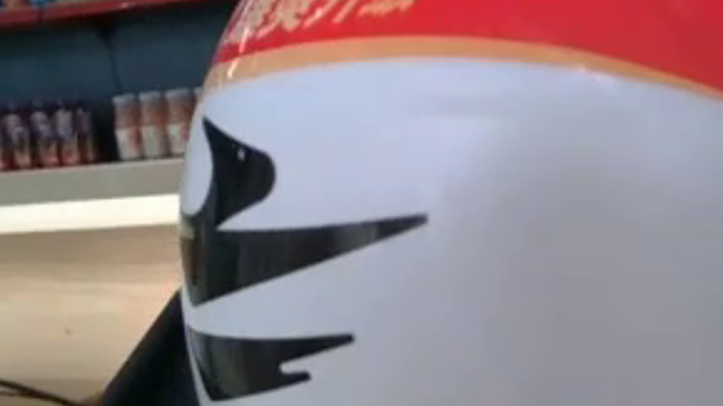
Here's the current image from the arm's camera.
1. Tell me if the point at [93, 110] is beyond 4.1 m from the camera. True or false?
False.
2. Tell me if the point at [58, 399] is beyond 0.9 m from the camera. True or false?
False.
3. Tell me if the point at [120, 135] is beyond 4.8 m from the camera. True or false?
False.
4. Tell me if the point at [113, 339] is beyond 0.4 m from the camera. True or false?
True.
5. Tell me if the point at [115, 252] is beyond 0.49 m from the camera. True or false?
True.
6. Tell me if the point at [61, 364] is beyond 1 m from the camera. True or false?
False.
